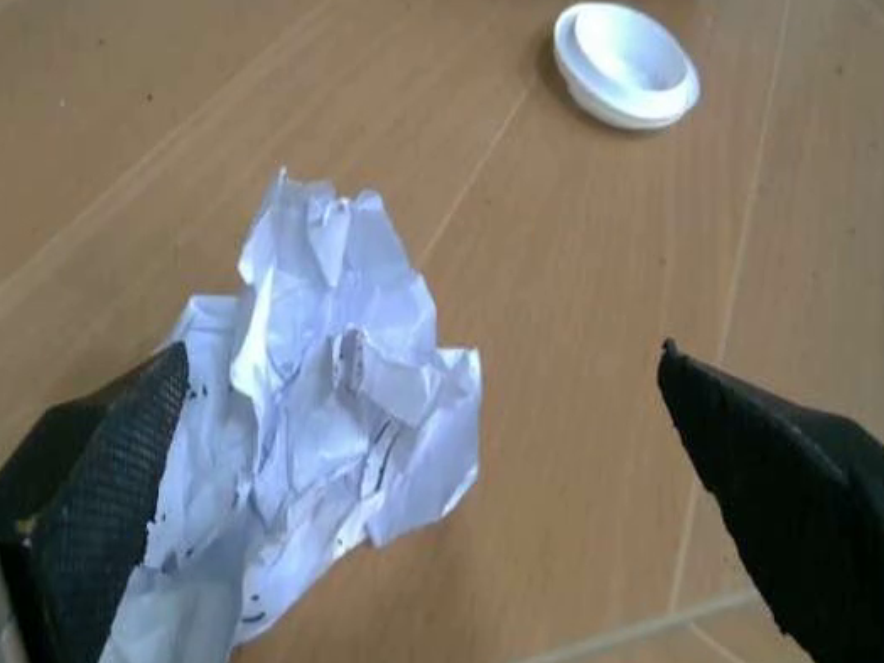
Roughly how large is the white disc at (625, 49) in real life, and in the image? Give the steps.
Actual size ~ 7.7 cm
Endpoints: (625, 5), (625, 129)
Apparent size = 129 - 5 = 124 px
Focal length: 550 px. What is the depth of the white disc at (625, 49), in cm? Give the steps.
Depth = focal length * actual size / apparent size = 550 * 7.7 / 124 = 34.2 cm
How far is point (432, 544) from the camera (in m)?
0.220
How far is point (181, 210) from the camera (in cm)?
27.7
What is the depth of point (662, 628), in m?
0.218
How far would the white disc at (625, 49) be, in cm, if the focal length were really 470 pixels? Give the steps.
Depth = focal length * actual size / apparent size = 470 * 7.7 / 124 = 29.2 cm
